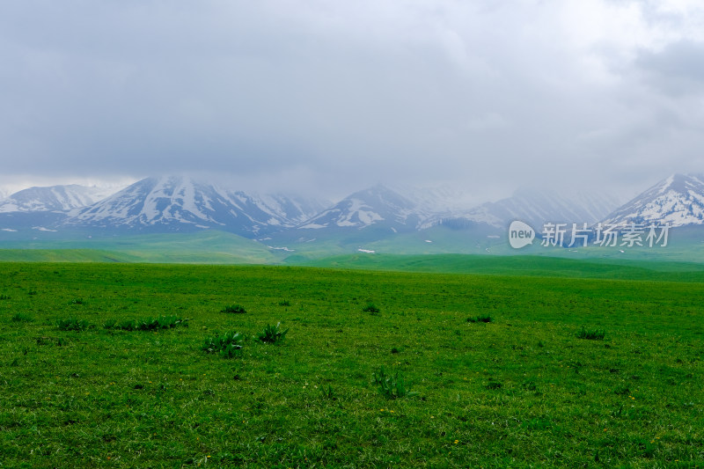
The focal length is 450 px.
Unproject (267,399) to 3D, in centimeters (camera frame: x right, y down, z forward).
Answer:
(-244, 481, 1312)

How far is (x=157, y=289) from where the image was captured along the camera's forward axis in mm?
43656

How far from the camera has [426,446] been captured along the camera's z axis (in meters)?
10.6

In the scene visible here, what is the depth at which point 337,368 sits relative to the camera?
17.0 meters

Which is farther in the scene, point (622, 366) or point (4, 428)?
point (622, 366)

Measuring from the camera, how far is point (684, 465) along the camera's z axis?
32.3 ft

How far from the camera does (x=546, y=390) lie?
15242 mm

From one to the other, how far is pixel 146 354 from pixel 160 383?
3988mm

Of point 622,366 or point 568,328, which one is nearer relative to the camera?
point 622,366

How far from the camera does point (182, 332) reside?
2230cm

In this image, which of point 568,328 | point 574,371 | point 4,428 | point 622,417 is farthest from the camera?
point 568,328

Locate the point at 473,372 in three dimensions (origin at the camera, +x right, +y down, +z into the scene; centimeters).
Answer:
(469, 532, 1736)

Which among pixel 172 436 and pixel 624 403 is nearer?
pixel 172 436

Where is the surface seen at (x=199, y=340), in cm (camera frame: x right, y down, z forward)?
(-690, 477, 2039)

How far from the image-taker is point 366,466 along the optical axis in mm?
9664

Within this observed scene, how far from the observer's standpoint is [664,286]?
72.1m

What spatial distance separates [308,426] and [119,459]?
13.9 feet

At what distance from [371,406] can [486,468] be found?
396 cm

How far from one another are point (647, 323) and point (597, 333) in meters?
12.8

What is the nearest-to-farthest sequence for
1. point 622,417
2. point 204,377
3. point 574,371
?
point 622,417 → point 204,377 → point 574,371

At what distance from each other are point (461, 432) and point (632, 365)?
39.1 feet

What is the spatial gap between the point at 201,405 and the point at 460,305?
3157 centimetres

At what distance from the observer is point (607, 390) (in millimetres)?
15461
